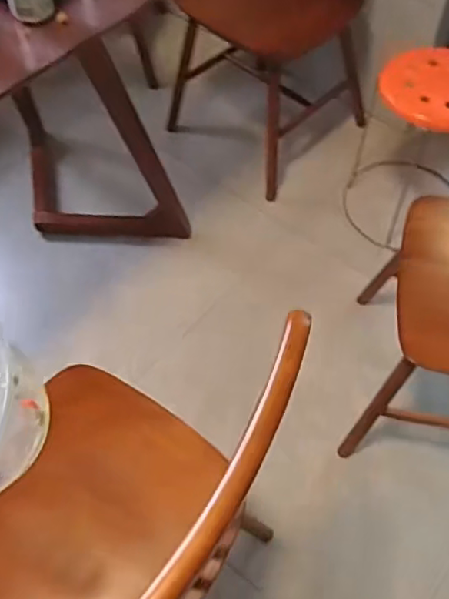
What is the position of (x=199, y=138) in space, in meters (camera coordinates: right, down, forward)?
(-0.081, -0.543, 2.156)

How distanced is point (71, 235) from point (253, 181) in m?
0.557

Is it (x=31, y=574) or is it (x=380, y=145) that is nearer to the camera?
(x=31, y=574)

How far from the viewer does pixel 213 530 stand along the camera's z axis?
461mm

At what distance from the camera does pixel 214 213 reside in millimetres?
1812

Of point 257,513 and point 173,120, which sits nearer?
point 257,513

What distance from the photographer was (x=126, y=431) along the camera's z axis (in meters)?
0.926

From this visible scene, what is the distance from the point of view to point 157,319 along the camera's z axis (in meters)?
1.591

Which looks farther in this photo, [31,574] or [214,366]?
[214,366]

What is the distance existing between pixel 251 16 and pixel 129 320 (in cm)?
87.8

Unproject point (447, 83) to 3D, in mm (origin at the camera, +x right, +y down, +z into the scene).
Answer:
(529, -506, 1470)

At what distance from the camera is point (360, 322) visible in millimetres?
1585

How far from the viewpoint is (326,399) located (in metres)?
1.505

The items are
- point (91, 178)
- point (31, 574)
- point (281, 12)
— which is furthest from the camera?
point (91, 178)

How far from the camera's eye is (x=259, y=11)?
1688mm

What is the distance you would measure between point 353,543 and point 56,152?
134.5cm

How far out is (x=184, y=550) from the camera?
1.480 ft

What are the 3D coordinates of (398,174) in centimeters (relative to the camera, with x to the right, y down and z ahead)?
(50.8, -35.7, 179.0)

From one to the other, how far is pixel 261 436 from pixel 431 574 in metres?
0.958

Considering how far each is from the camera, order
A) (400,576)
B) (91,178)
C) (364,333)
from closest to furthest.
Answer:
1. (400,576)
2. (364,333)
3. (91,178)

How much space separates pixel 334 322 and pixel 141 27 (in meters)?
1.202

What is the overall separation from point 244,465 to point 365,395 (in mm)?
1061

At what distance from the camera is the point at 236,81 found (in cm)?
202.0
